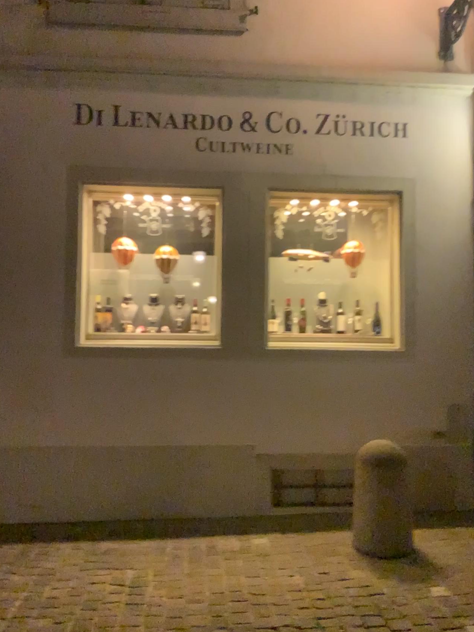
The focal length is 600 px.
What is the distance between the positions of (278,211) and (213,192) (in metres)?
0.53

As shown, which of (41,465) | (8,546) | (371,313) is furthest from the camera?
(371,313)

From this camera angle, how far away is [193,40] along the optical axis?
4591 millimetres

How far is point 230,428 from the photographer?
182 inches

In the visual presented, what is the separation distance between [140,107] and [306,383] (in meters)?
2.48

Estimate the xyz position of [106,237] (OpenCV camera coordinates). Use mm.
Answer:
(-1048, -632, 4853)

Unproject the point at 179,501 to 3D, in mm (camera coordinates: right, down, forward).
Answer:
(-429, 1393, 4586)

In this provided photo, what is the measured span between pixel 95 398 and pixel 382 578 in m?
2.35

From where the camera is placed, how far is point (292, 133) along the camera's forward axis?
4680 millimetres

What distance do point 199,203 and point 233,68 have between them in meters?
1.09

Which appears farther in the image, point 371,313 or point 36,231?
point 371,313

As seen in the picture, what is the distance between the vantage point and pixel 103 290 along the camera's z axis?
4.89 metres

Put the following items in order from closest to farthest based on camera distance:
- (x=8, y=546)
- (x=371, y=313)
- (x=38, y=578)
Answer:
(x=38, y=578) → (x=8, y=546) → (x=371, y=313)

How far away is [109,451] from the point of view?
4.55 metres

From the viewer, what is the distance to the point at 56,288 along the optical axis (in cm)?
457

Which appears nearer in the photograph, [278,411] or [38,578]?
[38,578]

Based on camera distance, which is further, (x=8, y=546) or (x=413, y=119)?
(x=413, y=119)

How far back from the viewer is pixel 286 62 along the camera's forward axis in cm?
471

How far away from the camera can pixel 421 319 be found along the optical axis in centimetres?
475

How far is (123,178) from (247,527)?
2740 millimetres

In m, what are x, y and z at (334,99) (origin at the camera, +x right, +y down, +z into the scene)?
(0.77, -1.72, 4.73)

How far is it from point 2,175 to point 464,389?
3888 millimetres

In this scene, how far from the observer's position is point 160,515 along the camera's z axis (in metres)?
4.52
